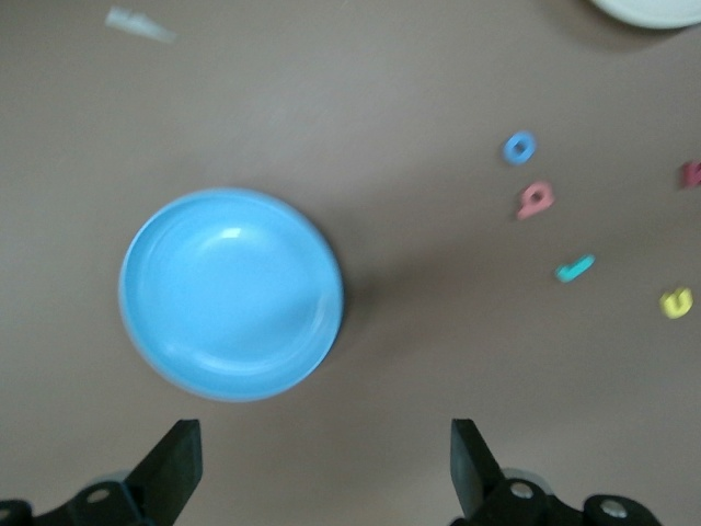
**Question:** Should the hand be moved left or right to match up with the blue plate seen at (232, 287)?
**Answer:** Left.

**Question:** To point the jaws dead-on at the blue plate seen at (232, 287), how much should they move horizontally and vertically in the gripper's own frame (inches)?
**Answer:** Left 4.1 inches and up 0.9 inches.

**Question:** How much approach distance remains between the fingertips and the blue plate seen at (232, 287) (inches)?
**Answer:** Approx. 9.2 inches.

